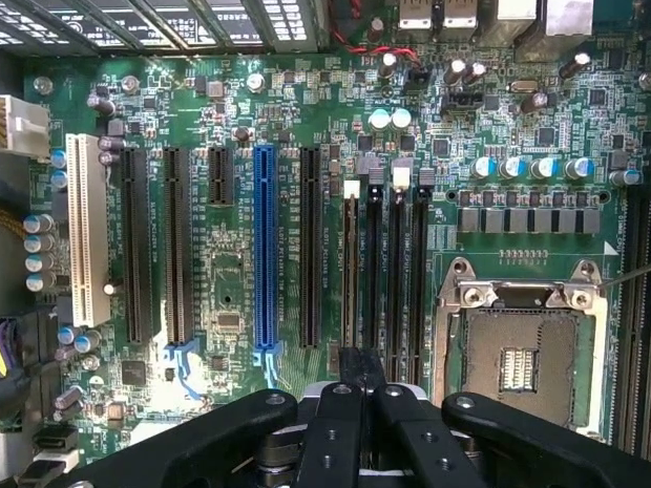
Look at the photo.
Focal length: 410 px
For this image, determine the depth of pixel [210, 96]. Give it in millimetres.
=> About 186 millimetres
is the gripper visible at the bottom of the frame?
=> Yes, the black gripper is visible along the bottom edge.
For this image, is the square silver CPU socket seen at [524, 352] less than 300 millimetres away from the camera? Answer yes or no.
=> Yes
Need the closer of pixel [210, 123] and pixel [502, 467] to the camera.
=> Pixel [502, 467]
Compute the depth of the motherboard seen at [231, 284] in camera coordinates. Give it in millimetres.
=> About 193 millimetres
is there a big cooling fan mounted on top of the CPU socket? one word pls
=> No
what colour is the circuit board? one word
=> Green
